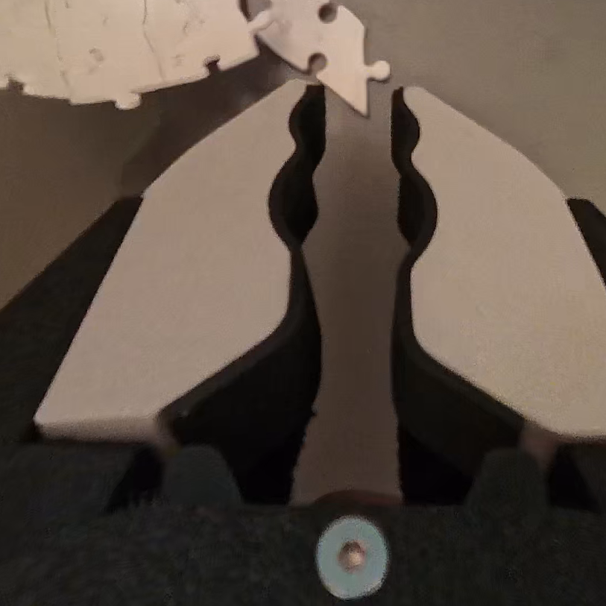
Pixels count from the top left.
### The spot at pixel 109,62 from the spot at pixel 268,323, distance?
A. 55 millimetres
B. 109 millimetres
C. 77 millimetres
B

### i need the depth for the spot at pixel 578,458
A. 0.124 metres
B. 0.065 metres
B

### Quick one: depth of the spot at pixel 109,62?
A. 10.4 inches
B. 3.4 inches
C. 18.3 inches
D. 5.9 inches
D

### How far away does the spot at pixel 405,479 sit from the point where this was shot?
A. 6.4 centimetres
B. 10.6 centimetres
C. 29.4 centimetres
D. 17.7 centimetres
D

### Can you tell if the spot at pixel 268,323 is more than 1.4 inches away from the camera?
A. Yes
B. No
A

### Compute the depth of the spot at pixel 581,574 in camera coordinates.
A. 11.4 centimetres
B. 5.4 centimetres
B

